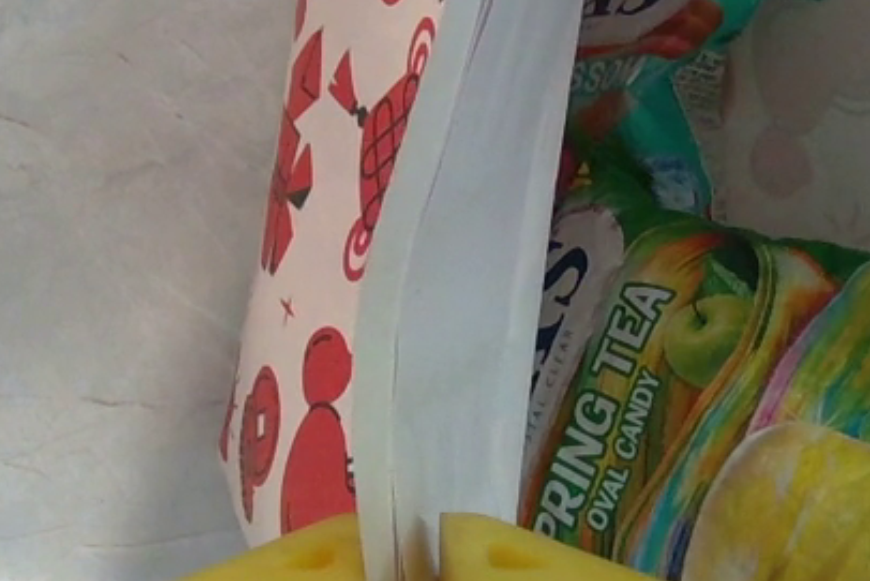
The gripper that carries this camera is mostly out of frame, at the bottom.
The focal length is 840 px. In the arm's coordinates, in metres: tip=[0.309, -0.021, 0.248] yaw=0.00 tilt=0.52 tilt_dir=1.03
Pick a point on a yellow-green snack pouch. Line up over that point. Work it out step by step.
Yellow-green snack pouch: at (802, 455)
Where the gripper would land: (410, 559)
Error right in the image ≈ 0.090 m
Error up in the image ≈ -0.007 m, after correcting for the viewing angle (in raw pixels, the point is above the landing spot)
Image right, in the arm's axes = (cos(yaw), sin(yaw)) = (cos(0.00), sin(0.00)) = (1.000, 0.000)
Image up, in the arm's axes = (-sin(yaw), cos(yaw)) = (0.000, 1.000)
Move = error right * image right + error up * image up = 0.090 * (1.000, 0.000) + (-0.007) * (0.000, 1.000) = (0.090, -0.007) m
New position = tip + move = (0.309, -0.021) + (0.090, -0.007) = (0.399, -0.028) m
Length of the move = sqrt(0.090^2 + (-0.007)^2) = 0.090 m
Lined up before moving (within 0.02 m)? 0.090 >= 0.02, so no
